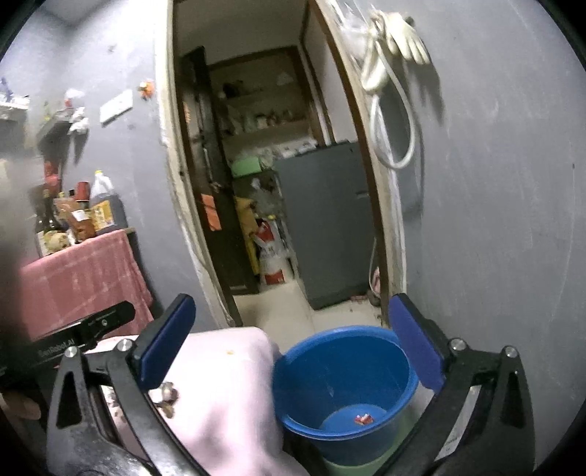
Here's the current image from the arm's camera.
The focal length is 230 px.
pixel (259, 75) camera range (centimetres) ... 174.3
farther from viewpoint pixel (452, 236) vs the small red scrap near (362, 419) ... pixel (452, 236)
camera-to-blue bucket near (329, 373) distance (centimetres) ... 45.4
